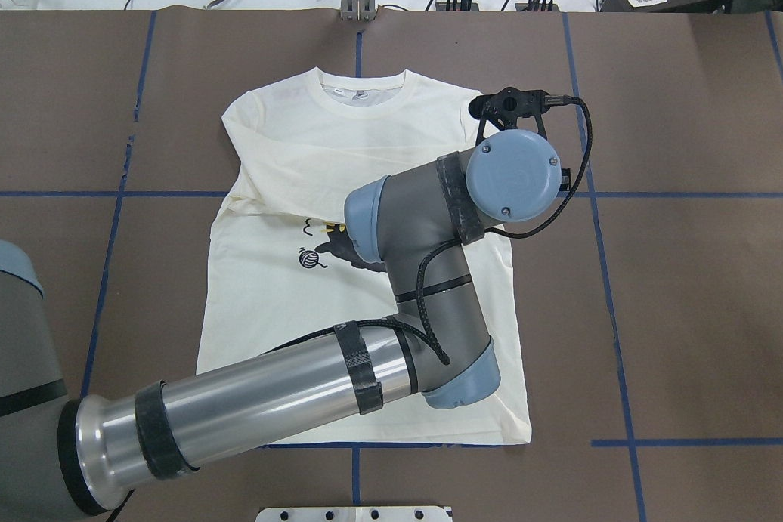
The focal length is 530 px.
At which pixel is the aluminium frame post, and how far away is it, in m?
(357, 3), 0.989 m
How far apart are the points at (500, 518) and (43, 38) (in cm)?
116.1
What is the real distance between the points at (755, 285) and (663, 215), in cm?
17.5
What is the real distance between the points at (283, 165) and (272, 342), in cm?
30.0
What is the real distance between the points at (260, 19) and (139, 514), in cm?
87.9
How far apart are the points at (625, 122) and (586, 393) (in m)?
0.496
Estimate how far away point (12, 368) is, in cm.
40.5
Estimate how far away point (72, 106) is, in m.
0.955
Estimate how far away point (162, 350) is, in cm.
79.9
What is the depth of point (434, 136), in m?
0.936
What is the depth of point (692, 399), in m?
0.789
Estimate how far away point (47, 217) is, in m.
0.880
